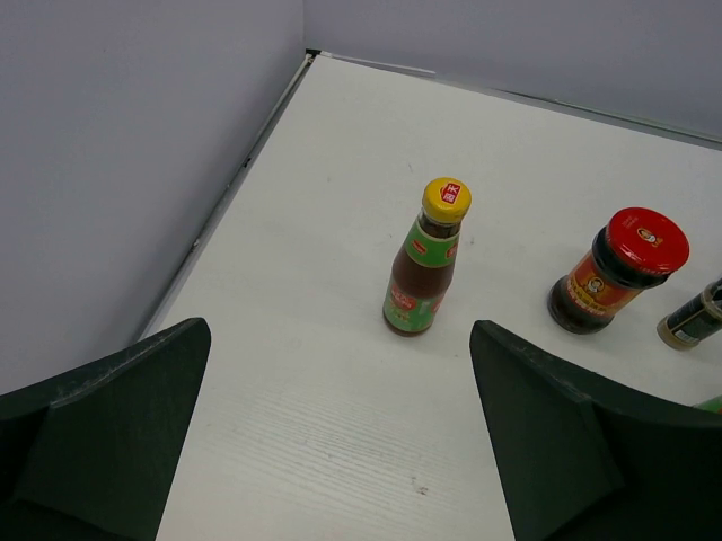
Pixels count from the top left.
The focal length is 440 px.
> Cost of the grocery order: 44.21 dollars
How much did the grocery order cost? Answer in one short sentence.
The grocery order cost 44.21 dollars.
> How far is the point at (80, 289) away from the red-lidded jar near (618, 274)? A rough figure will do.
They're about 459 millimeters apart.
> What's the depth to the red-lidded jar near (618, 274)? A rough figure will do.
366 millimeters from the camera.
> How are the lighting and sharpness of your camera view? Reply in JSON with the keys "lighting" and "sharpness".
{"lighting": "dim but even", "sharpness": "fairly clear"}
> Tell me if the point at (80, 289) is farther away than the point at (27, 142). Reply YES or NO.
YES.
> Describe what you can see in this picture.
Several condiment containers stand on a white surface bordered by plain grey walls, with two dark gripper fingers reaching in from the bottom of the view.
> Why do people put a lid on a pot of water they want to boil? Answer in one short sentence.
A lid traps heat so the water boils faster.
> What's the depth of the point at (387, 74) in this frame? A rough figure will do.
The camera is 673 millimeters from the point at (387, 74).
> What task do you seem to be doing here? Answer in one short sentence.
I seem to be reaching to pick up one of the condiment containers.
